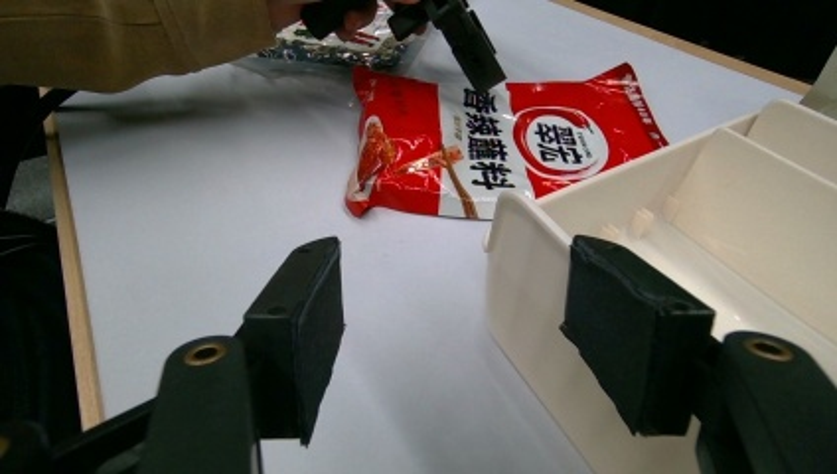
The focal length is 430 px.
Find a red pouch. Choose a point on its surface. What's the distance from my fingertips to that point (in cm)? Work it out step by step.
Where the fingertips would meet: at (451, 262), depth ~ 11.2 cm
Red pouch: at (460, 145), depth ~ 28.3 cm
Ahead = object depth - fingertip depth = 28.3 - 11.2 = 17.1 cm
Right of the fingertips ~ 2.0 cm
Down from the fingertips ~ -6.7 cm
Straight-line distance = sqrt(ahead**2 + right**2 + down**2) = sqrt(17.1**2 + 2.0**2 + (-6.7)**2) = 18.5 cm
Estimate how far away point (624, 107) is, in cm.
31.8
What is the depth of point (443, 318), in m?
0.20
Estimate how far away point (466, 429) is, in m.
0.17
